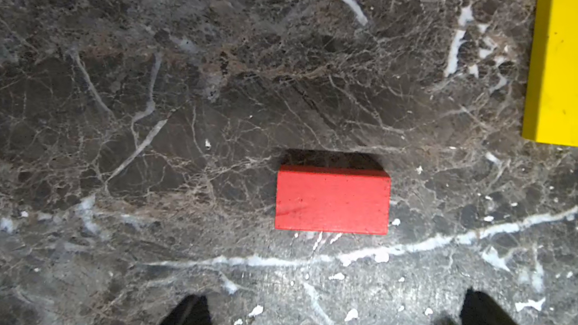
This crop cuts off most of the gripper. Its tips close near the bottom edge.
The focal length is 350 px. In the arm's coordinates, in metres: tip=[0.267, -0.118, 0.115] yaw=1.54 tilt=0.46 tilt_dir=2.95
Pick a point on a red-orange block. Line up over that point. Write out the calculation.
Red-orange block: at (332, 199)
Going straight down, the gripper lands at: (318, 213)
Error right in the picture ≈ 0.008 m
Error up in the picture ≈ 0.006 m
Picture right, in the arm's axes = (cos(yaw), sin(yaw)) = (cos(1.54), sin(1.54)) = (0.031, 1.000)
Picture up, in the arm's axes = (-sin(yaw), cos(yaw)) = (-1.000, 0.031)
Move = error right * picture right + error up * picture up = 0.008 * (0.031, 1.000) + 0.006 * (-1.000, 0.031) = (-0.006, 0.008) m
New position = tip + move = (0.267, -0.118) + (-0.006, 0.008) = (0.261, -0.110) m
Length of the move = sqrt((-0.006)^2 + 0.008^2) = 0.010 m
Lined up before the move (within 0.02 m)? 0.010 < 0.02, so yes
